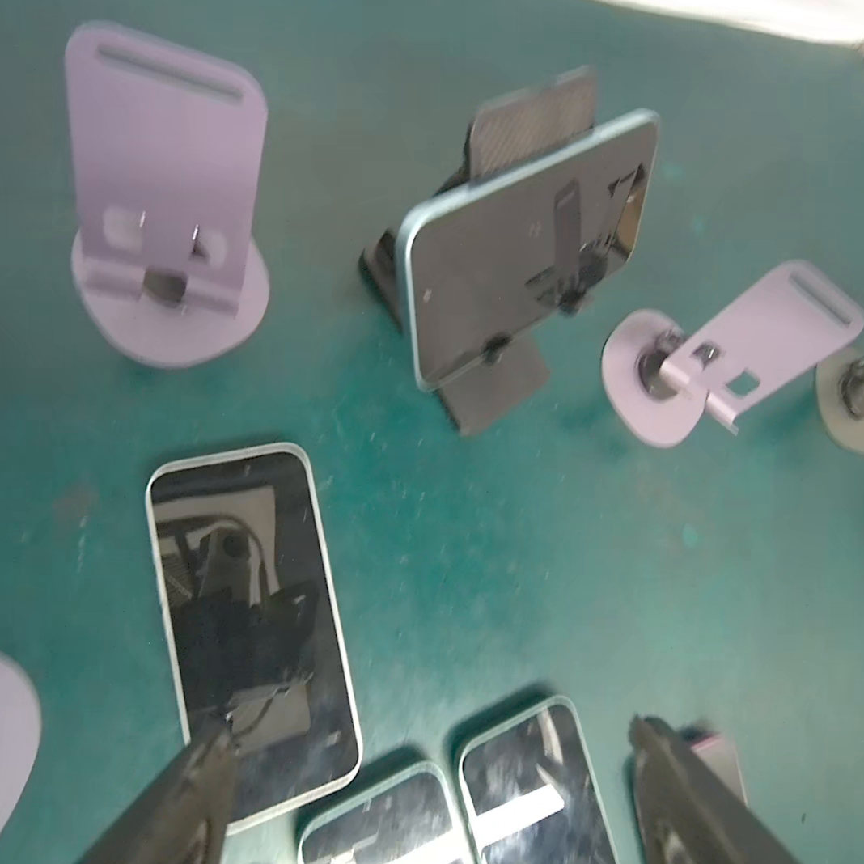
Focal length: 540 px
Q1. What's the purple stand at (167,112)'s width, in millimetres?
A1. 61

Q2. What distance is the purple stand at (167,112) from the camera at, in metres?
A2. 0.175

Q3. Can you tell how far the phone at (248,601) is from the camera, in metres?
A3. 0.247

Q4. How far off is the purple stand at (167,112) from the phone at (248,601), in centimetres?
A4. 18.1

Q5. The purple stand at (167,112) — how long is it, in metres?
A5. 0.130

